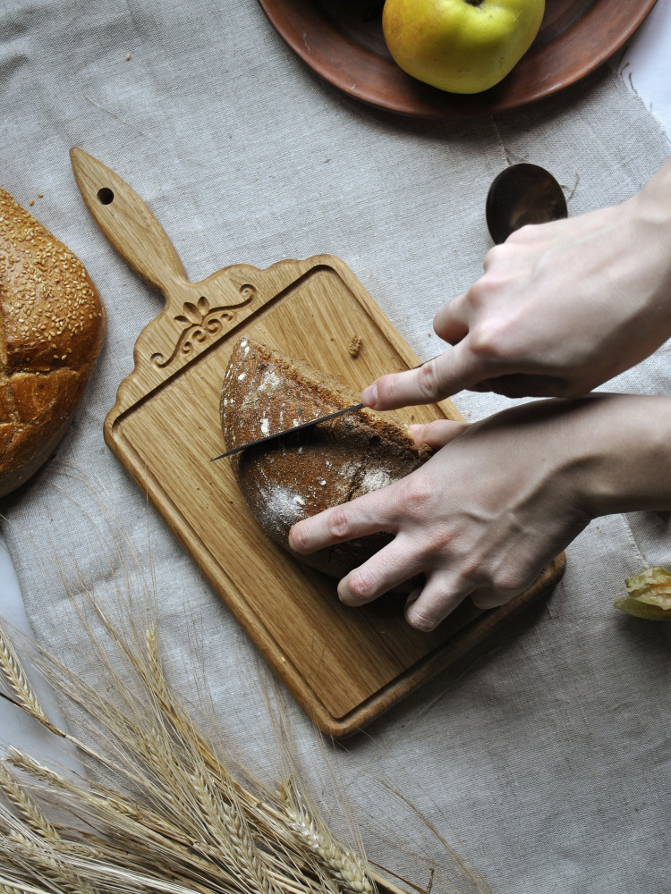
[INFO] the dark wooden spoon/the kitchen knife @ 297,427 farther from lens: The dark wooden spoon.
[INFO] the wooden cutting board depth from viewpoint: 55.4 centimetres.
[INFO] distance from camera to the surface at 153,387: 55.9 centimetres.
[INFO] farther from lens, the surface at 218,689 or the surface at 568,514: The surface at 218,689.
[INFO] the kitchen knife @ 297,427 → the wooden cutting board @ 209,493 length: 10.4 centimetres.
